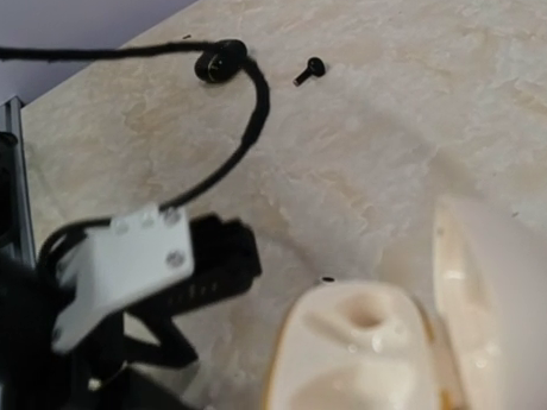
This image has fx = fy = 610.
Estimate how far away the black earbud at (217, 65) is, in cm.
59.9
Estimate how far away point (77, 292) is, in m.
0.24
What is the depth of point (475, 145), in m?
0.41
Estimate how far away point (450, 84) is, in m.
0.47
